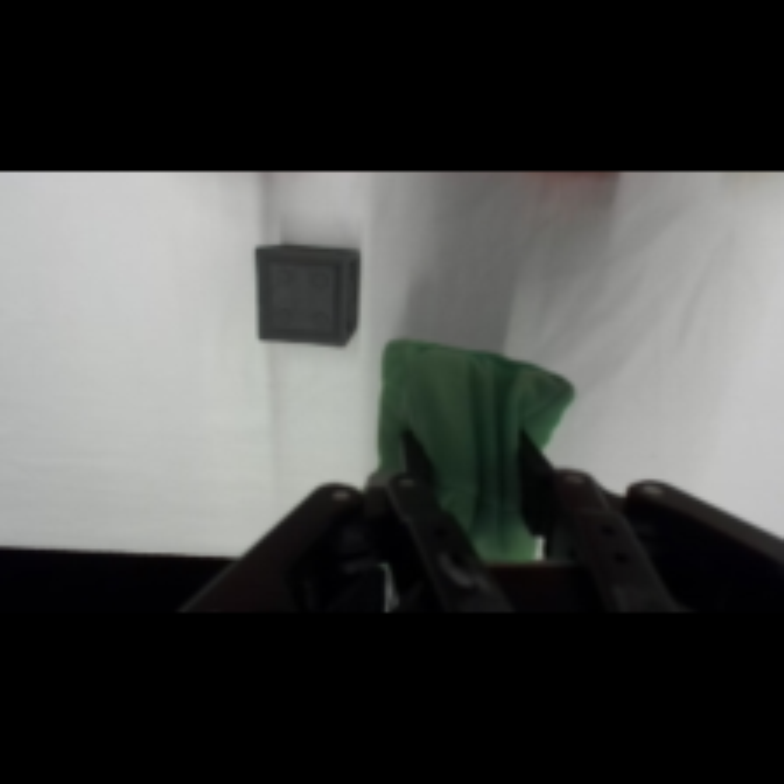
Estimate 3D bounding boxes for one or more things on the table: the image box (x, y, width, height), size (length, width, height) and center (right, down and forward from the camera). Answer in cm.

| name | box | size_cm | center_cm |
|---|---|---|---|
| dark gray cube | [256, 245, 104, 101] | [6.0, 5.6, 4.9] | [-5.1, -6.6, 28.0] |

